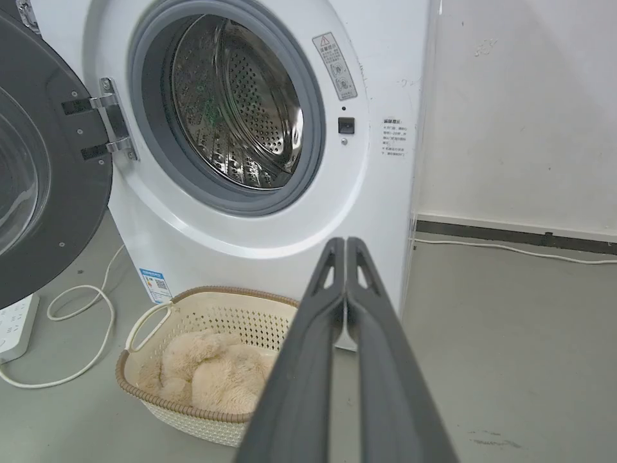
The distance from the camera to pixel (522, 118) is 75.2 cm.
The distance from the camera to the white power strip at (8, 328) is 79.8 cm.
The distance between the lens and pixel (4, 388) is 68.4 cm.
The estimated depth of pixel (298, 261) from the camera is 55.9 cm.
